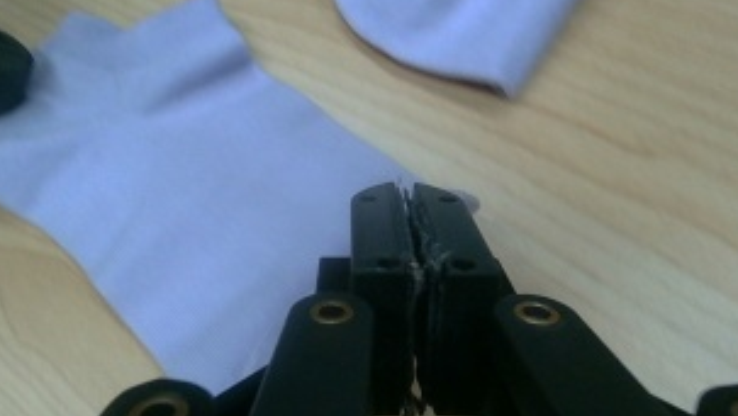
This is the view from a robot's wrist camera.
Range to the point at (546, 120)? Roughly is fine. Maybe 6 inches.
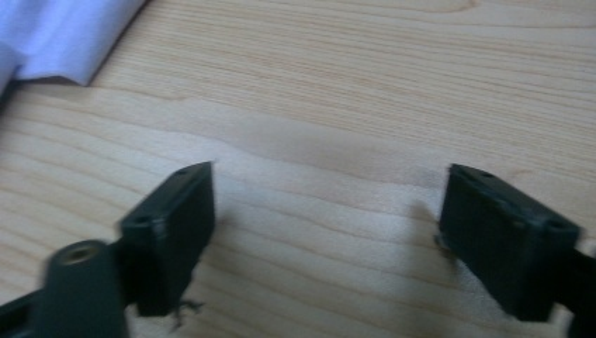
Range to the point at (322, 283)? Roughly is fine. Maybe 4 inches.
